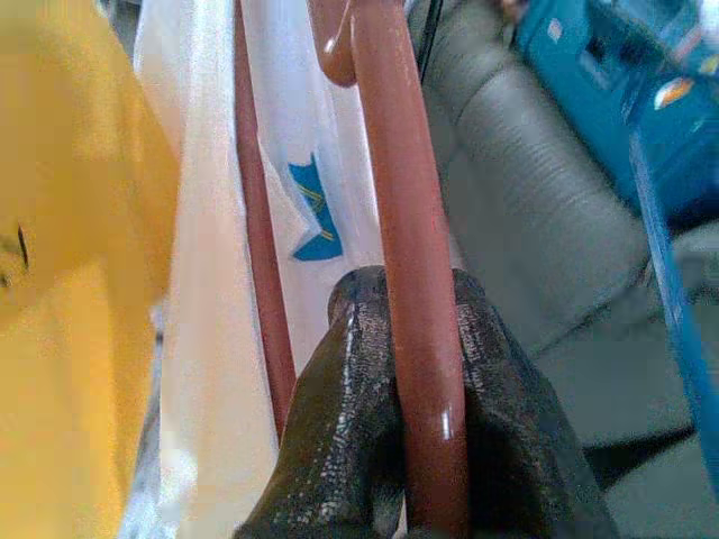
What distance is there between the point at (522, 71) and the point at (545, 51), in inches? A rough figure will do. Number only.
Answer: 2
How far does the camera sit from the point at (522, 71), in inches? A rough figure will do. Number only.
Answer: 36
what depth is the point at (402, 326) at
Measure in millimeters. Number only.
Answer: 64
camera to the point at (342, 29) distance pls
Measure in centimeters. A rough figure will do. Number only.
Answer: 8
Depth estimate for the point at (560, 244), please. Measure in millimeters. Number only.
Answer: 747
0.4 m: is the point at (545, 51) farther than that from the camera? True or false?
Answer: True
